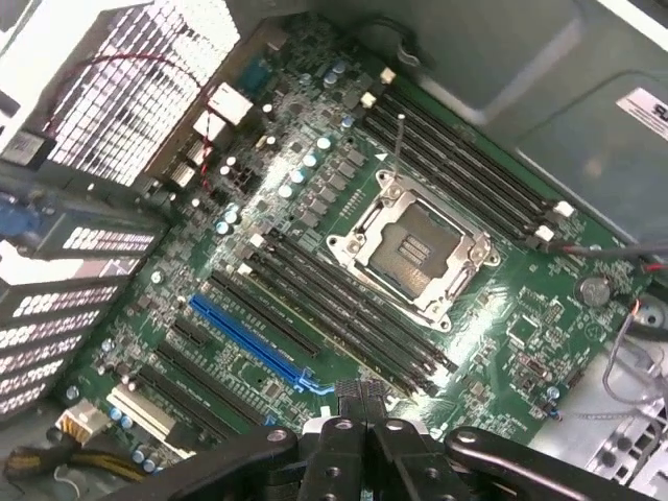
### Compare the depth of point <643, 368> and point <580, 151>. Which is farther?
point <643, 368>

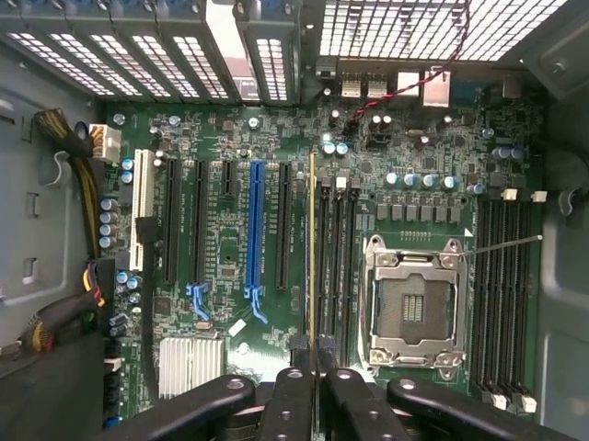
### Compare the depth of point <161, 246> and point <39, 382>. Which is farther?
point <161, 246>

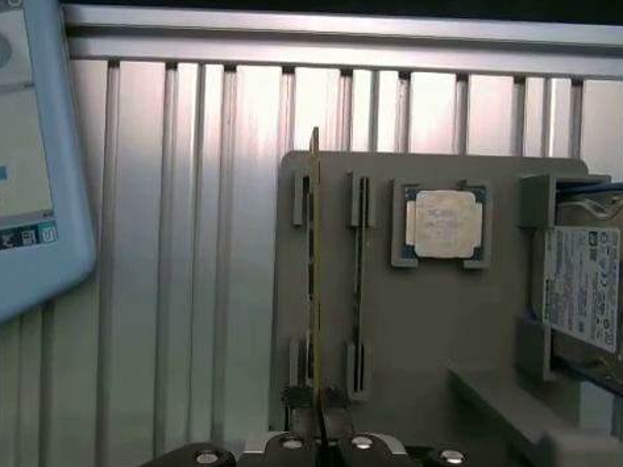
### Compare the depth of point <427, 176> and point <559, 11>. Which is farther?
point <559, 11>

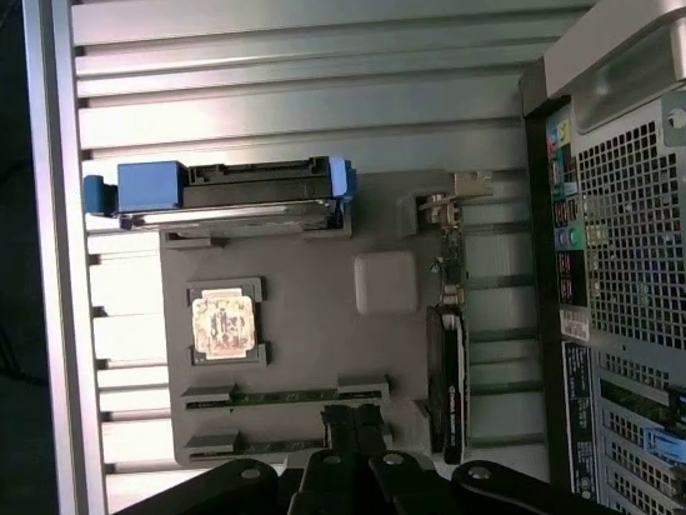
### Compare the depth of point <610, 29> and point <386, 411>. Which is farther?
point <386, 411>

